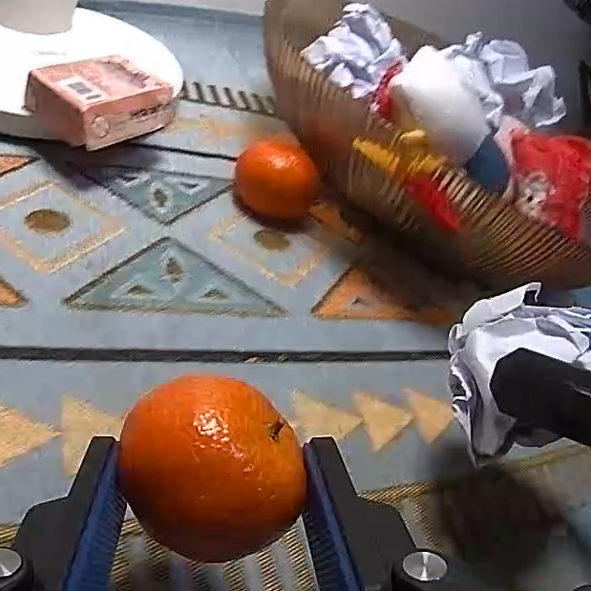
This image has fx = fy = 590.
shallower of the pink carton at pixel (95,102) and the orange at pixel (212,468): The orange.
